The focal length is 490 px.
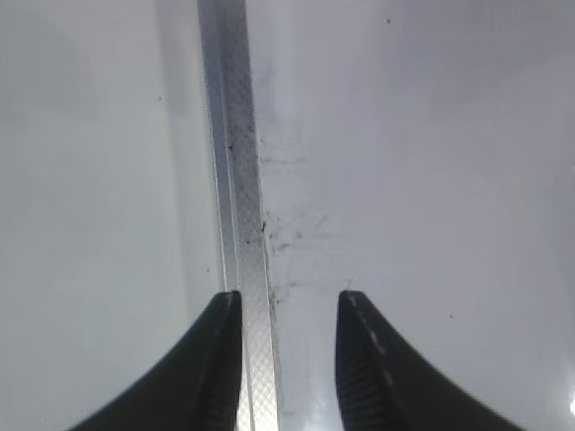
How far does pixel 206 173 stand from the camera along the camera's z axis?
186 mm

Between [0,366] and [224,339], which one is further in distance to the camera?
[0,366]

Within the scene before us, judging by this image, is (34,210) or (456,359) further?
(456,359)

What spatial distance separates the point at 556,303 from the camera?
0.21 m

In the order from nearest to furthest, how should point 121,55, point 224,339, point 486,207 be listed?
point 224,339
point 121,55
point 486,207

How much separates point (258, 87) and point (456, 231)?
0.10 meters

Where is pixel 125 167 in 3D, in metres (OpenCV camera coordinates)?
(-0.061, -0.018, 0.182)

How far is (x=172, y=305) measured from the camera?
19.3 cm

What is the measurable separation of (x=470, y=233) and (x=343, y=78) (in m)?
0.08

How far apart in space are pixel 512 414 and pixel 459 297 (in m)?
0.06

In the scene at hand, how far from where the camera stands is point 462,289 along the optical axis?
0.20 metres

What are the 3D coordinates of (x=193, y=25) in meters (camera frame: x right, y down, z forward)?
(-0.035, -0.070, 0.177)

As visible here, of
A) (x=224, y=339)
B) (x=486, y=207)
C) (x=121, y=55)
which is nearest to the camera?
(x=224, y=339)

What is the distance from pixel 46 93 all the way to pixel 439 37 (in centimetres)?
14.7

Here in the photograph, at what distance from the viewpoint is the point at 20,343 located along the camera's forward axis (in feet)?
0.61

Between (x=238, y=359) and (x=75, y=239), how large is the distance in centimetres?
10.2

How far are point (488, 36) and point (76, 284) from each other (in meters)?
0.18

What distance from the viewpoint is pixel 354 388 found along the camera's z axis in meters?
0.10

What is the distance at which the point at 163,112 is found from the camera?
181mm

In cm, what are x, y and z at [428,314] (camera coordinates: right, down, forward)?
(5.8, 4.1, 20.5)

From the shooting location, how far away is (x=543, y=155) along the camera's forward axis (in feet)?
0.66

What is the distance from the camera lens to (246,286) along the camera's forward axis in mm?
193

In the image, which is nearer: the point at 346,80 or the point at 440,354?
the point at 346,80
